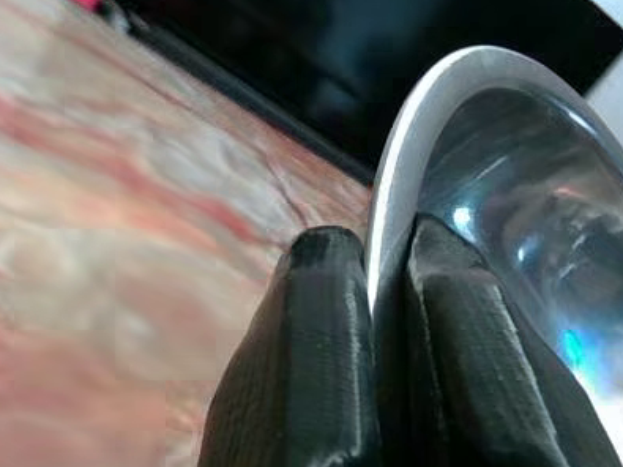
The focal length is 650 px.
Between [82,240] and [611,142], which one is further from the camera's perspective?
[82,240]

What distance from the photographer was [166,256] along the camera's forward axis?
0.419m

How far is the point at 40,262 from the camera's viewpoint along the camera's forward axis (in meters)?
0.332

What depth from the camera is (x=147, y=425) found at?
28.6 cm

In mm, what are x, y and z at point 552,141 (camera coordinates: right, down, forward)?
(63, -24, 165)

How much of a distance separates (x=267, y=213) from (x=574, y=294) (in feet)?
1.423

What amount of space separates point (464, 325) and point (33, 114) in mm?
470

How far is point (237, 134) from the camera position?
0.764m

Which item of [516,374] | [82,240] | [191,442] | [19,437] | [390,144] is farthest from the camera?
[82,240]

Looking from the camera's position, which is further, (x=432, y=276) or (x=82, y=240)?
(x=82, y=240)

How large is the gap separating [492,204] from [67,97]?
46.4 cm

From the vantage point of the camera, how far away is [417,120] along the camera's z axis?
0.105 m

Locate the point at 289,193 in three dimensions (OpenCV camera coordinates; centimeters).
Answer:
(-2.4, -4.3, 70.1)

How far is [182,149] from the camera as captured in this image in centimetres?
60.8

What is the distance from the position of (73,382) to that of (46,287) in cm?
6.3

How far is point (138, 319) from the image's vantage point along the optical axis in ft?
1.128

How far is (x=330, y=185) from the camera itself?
840 mm

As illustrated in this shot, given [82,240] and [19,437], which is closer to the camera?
[19,437]

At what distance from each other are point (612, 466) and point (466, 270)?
2.6 centimetres

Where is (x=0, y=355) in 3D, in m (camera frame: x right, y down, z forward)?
(-0.128, 0.050, 0.267)

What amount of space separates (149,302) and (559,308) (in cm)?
24.2

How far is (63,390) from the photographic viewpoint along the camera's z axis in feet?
0.895

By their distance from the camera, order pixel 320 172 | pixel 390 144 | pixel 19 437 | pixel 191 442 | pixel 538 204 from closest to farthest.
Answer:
pixel 390 144 < pixel 538 204 < pixel 19 437 < pixel 191 442 < pixel 320 172
